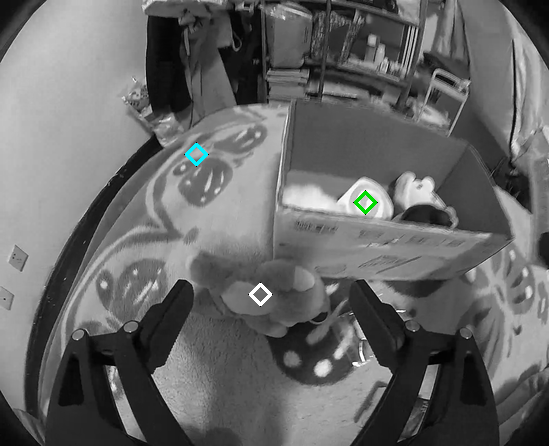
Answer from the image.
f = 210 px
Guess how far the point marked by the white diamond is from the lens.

About 15.3 centimeters.

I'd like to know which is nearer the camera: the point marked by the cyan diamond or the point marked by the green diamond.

The point marked by the green diamond is nearer the lens.

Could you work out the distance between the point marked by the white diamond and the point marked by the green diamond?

About 12.4 centimeters apart.

